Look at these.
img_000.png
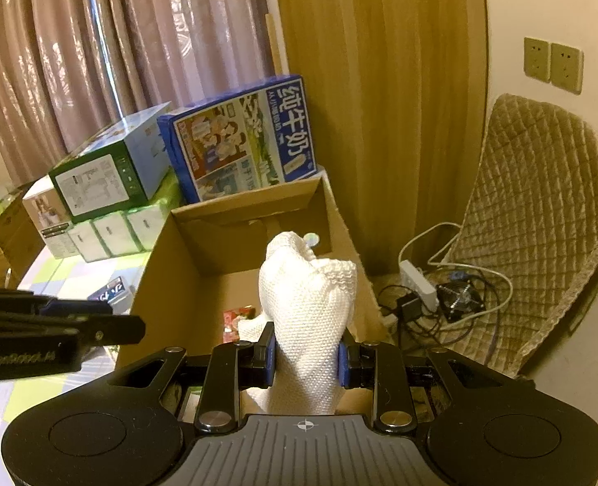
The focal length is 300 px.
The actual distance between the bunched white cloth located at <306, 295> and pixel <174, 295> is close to 290 millimetres.
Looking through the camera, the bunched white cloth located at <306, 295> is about 120 millimetres away.
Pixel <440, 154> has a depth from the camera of 750 millimetres.
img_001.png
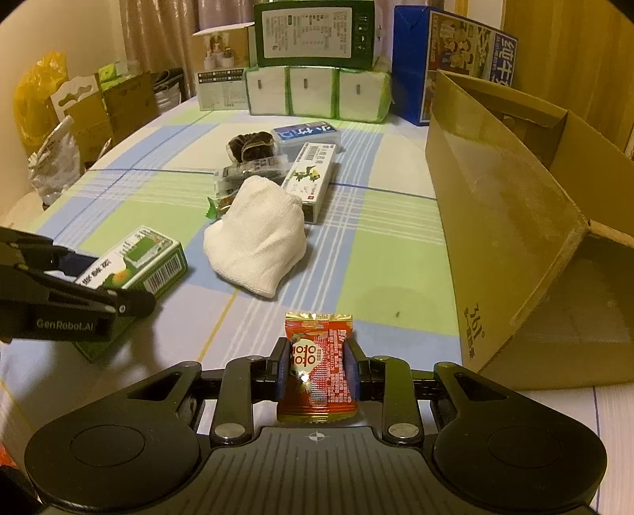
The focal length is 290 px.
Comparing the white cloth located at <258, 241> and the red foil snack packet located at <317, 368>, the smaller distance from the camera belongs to the red foil snack packet.
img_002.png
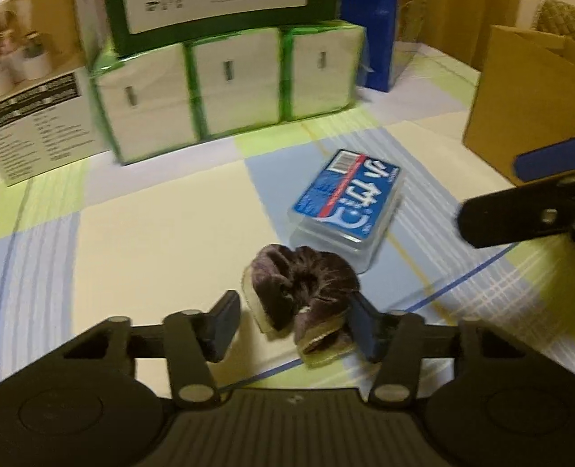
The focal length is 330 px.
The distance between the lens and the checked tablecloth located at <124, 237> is 224 millimetres.
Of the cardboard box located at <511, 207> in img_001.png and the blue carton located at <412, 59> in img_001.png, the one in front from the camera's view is the cardboard box.
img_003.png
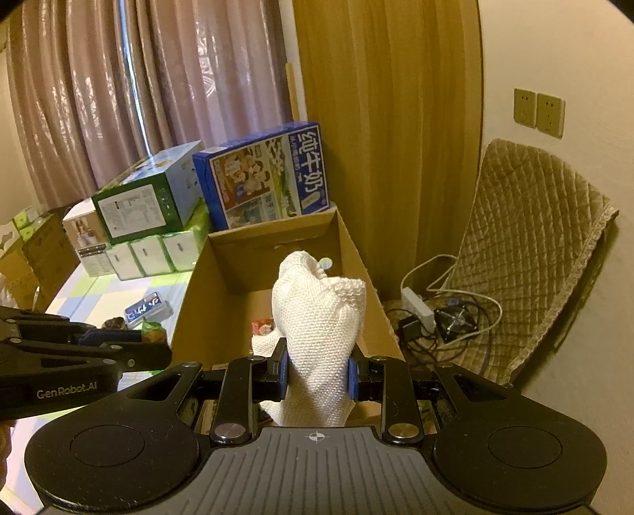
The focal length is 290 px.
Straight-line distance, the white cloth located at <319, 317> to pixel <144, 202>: 551 millimetres.
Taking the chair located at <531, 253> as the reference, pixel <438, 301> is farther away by 361 millimetres.
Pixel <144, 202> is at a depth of 517 millimetres.
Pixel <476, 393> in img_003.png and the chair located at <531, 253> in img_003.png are 637 millimetres apart.
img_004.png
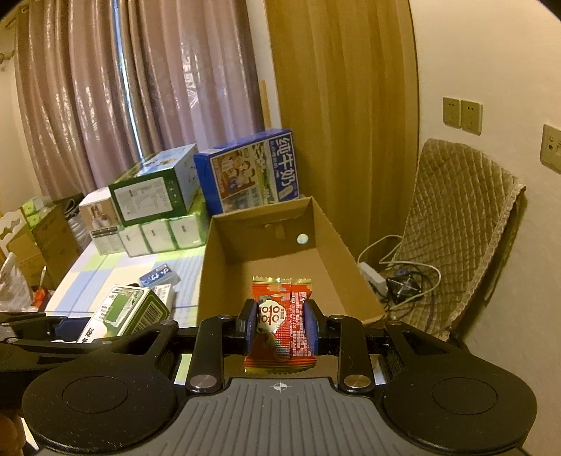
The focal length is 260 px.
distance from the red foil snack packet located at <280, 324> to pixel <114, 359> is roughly 94 millimetres
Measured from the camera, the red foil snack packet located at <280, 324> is 138 millimetres away.
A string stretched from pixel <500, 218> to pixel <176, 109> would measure 1682 millimetres.
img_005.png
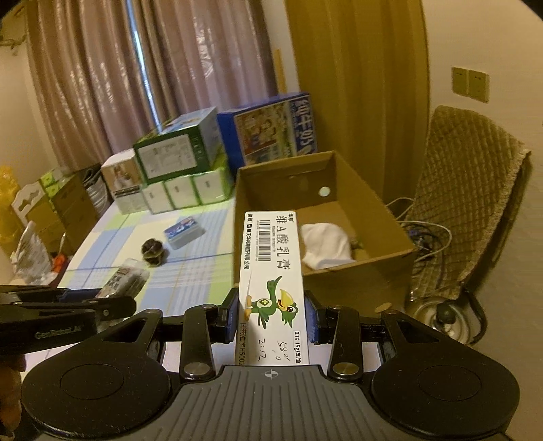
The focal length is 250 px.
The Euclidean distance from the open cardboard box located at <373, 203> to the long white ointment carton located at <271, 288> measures 294 millimetres.
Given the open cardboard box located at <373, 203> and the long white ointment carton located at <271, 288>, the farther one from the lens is the open cardboard box.
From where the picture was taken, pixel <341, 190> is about 539 millimetres away.
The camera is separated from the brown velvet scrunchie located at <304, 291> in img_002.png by 153 millimetres.
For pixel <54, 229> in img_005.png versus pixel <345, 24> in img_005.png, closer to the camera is pixel <345, 24> in img_005.png.
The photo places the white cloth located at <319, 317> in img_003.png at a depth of 121 millimetres.
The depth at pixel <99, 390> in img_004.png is 44 millimetres.
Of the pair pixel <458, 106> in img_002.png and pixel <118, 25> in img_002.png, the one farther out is pixel <458, 106> in img_002.png.
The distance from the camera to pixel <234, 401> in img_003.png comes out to 70 millimetres.
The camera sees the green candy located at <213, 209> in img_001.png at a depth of 281 millimetres.
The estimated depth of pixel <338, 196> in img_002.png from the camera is 204 millimetres.
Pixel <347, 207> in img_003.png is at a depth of 819 millimetres.
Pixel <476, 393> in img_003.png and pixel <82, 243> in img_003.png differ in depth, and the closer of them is pixel <476, 393> in img_003.png.
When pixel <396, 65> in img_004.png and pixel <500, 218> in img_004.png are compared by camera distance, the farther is pixel <396, 65> in img_004.png.
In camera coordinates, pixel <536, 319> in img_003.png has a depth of 506 millimetres.
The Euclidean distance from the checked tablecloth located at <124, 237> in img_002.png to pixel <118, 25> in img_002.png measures 164 millimetres.
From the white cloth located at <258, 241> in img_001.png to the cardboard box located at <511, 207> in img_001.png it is 170 millimetres.
